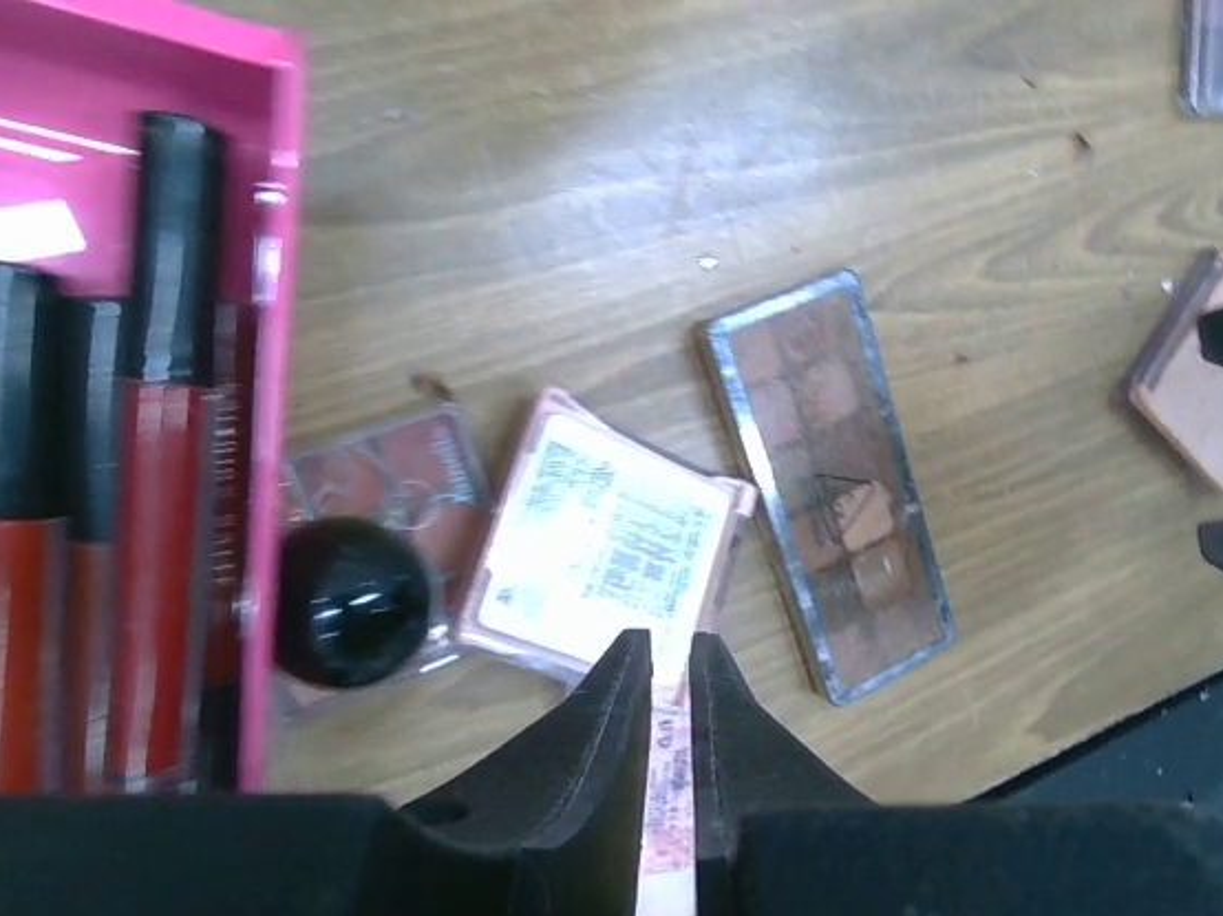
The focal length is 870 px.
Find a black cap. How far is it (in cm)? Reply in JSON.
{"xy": [168, 314], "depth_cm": 12.7}
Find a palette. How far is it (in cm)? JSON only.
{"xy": [798, 369], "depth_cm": 25.4}
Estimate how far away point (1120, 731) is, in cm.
35.2
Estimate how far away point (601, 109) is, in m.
0.231
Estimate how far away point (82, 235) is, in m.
0.130
